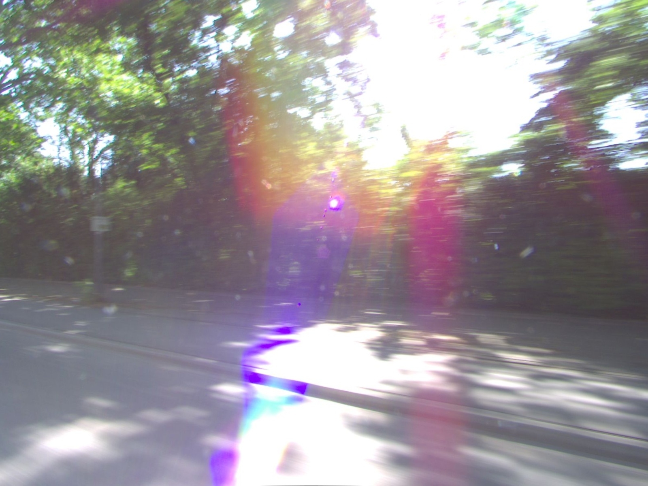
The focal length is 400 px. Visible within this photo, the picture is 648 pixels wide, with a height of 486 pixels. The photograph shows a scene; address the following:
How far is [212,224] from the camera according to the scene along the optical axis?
44.4 ft

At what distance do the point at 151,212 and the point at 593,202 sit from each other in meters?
13.8

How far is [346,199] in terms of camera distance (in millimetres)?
11692

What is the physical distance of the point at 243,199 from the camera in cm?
1254

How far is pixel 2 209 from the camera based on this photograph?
21.4 meters

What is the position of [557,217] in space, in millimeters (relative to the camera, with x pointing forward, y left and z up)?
(8478, -4860, 509)

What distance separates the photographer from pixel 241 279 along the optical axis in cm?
1296

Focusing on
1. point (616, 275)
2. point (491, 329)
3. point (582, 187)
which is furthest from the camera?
point (582, 187)

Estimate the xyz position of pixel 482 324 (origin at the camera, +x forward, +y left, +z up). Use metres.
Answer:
(8.09, -3.17, -1.58)

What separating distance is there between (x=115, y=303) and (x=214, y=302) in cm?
286

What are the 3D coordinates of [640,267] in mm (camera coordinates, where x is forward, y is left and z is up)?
(7957, -6149, -467)

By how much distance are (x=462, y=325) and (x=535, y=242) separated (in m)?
2.84

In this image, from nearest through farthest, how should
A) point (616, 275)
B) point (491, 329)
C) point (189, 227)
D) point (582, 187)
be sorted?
point (491, 329) < point (616, 275) < point (582, 187) < point (189, 227)

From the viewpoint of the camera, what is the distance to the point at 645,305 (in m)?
7.85

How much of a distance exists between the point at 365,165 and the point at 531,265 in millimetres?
9695

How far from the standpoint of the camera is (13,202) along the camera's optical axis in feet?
71.8

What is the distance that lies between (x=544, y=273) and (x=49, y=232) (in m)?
20.8

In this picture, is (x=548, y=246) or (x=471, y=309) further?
(x=471, y=309)

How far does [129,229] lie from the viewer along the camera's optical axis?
1751 centimetres

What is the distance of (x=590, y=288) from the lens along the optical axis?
822cm

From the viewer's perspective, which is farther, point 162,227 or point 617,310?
point 162,227

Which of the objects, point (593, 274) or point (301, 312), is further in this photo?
point (301, 312)

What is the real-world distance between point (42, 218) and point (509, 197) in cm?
2100
